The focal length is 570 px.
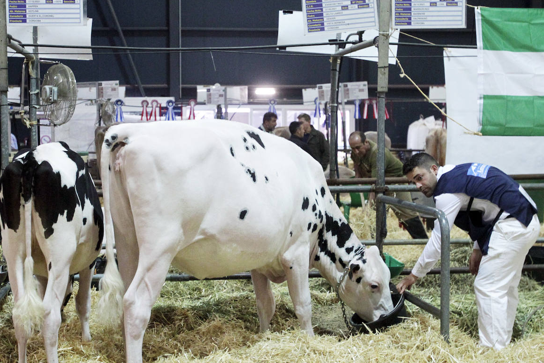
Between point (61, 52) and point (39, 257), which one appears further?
point (61, 52)

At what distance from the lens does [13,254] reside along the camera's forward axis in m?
3.26

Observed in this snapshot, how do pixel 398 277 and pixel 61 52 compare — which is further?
pixel 61 52

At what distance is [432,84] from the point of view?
1944 cm

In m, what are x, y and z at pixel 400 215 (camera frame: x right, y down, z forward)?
(1.65, 0.44, 7.35)

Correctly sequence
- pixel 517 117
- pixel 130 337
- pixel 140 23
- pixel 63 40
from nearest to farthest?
pixel 130 337 → pixel 517 117 → pixel 63 40 → pixel 140 23

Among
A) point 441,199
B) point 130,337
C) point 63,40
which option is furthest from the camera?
point 63,40

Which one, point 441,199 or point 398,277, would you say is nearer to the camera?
point 441,199

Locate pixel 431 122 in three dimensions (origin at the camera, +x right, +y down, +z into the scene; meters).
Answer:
(4.46, -1.64, 16.04)

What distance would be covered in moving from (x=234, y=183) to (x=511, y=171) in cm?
324

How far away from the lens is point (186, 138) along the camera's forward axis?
3.39 meters

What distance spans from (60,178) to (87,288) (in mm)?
1052

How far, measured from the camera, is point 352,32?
5.64 m

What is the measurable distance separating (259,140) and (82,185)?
119cm

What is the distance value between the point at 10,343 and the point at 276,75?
16.3m

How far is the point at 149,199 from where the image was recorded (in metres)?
3.20

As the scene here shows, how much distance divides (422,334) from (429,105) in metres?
16.8

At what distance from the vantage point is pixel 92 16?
18.9m

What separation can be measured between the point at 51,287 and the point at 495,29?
4155 millimetres

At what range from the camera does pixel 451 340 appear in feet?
12.3

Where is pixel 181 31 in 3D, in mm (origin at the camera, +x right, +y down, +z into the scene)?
(-3007, -4949, 18947)

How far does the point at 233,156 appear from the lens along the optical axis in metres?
3.56

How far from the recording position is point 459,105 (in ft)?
18.0
